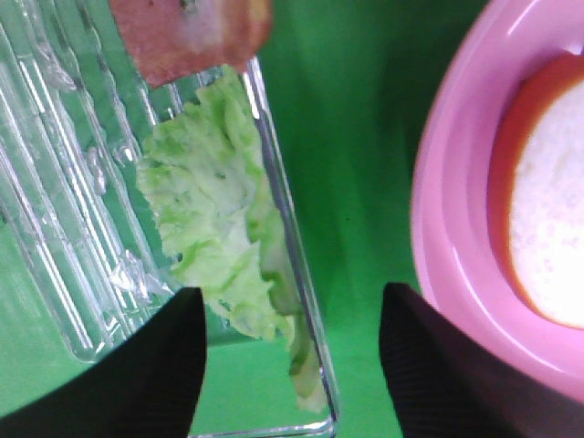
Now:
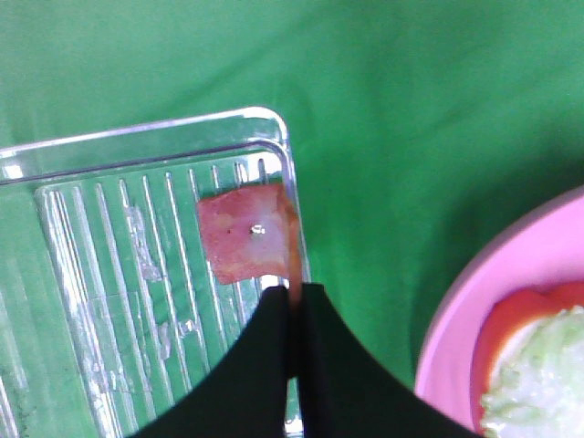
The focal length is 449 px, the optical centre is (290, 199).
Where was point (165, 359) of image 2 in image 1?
[102, 196]
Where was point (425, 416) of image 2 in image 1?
on the gripper
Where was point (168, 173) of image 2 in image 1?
out of view
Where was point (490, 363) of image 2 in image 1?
[514, 155]
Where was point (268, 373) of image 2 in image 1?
on the gripper
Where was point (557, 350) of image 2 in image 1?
out of view
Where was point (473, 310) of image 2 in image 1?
[492, 86]
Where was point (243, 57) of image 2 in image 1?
out of view
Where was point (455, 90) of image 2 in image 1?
out of view
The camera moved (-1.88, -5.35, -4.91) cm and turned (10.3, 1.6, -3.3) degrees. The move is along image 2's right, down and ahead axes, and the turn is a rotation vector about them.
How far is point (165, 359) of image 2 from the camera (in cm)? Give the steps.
In image 1: (102, 196)
Lens distortion: small
Without the rotation = (102, 196) rotated by (-10.3, -1.6, 3.3) degrees = (83, 266)
Parallax in y = 266 - 359 = -93 px
Pixels from centre = 266 - 199 = 67 px
Depth = (focal length * move down - pixels from centre * move ahead) / parallax = (449 * (-5.35) - 67 * (-4.91)) / (-93) = (-2402.15 - (-328.97)) / (-93) = -2073.18 / (-93) = 22.3 cm
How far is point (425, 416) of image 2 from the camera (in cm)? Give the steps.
In image 1: it moves with the camera, so can't triangulate
Estimated depth ≈ 6.3 cm
